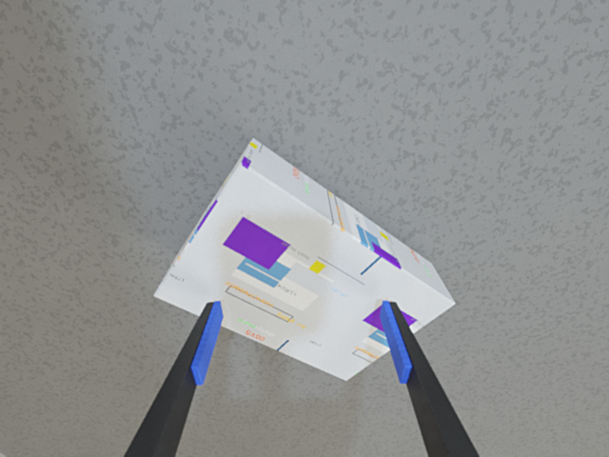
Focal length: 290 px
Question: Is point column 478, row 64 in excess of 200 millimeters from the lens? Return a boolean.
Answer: false

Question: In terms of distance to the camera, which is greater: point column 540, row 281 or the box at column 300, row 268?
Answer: point column 540, row 281

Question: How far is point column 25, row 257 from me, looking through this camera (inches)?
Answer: 6.0 inches

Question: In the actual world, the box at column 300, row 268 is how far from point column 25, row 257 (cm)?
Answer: 14.8 centimeters

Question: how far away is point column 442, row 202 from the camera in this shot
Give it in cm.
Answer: 14.0 centimeters

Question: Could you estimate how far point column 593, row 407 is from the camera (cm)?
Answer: 24.3 centimeters

